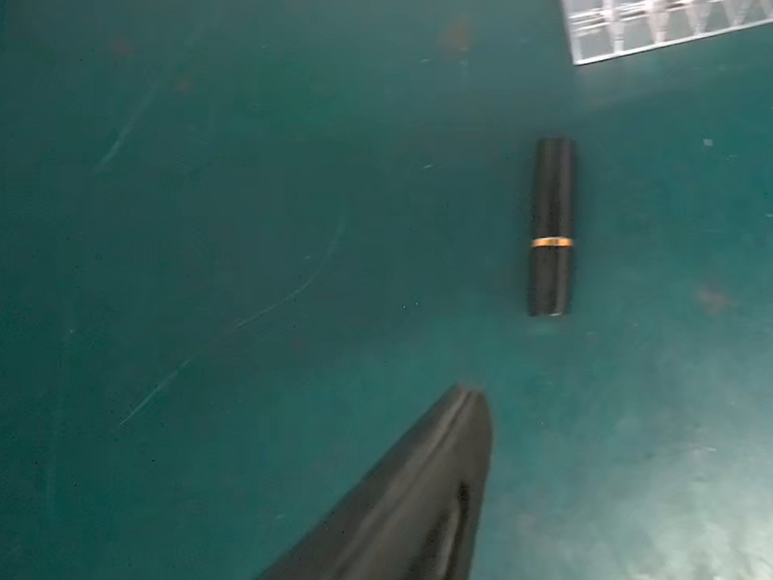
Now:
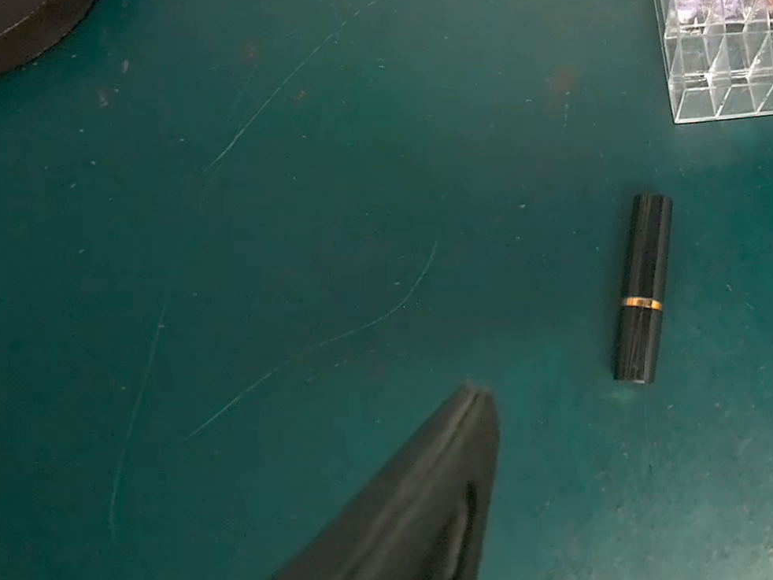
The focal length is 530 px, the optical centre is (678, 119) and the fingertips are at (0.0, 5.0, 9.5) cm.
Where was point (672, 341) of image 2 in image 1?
[586, 273]
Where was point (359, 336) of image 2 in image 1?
[276, 312]
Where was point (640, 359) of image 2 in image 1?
[553, 294]
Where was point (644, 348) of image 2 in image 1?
[556, 283]
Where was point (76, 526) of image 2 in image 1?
[17, 523]
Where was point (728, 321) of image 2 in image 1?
[641, 247]
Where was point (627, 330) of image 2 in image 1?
[539, 270]
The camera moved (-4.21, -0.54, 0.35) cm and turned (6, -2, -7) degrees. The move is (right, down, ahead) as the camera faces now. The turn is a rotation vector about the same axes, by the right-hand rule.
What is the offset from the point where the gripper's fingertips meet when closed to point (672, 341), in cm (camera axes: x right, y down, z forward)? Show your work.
Same point in image 1: (586, 273)
Lens distortion: small
Without the rotation = (586, 273) rotated by (-6, 2, 7) degrees = (580, 322)
Disparity in x = 580 - 672 = -92 px
Pixels from centre = 580 - 678 = -98 px
Depth = (focal length * move right - pixels from centre * move ahead) / disparity = (530 * (-4.21) - (-98) * 0.35) / (-92) = (-2231.3 - (-34.3)) / (-92) = -2197 / (-92) = 23.9 cm
Right of the camera ~ -0.3 cm
Down from the camera ~ 9.4 cm
From the fingertips = (right, down, depth) - fingertips = (-0.3, 9.4, 23.9) - (0.0, 5.0, 9.5) = (-0.3, 4.4, 14.4) cm
Between the fingers? no
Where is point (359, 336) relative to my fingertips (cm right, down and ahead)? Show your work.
Same point in image 1: (276, 312)
Lens distortion: small
Without the rotation = (276, 312) rotated by (-6, 2, 7) degrees = (265, 320)
Disparity in x = 265 - 359 = -94 px
Pixels from centre = 265 - 678 = -413 px
Depth = (focal length * move right - pixels from centre * move ahead) / disparity = (530 * (-4.21) - (-413) * 0.35) / (-94) = (-2231.3 - (-144.55)) / (-94) = -2086.75 / (-94) = 22.2 cm
Right of the camera ~ -13.4 cm
Down from the camera ~ 8.5 cm
From the fingertips = (right, down, depth) - fingertips = (-13.4, 8.5, 22.2) - (0.0, 5.0, 9.5) = (-13.4, 3.5, 12.7) cm
Between the fingers? no
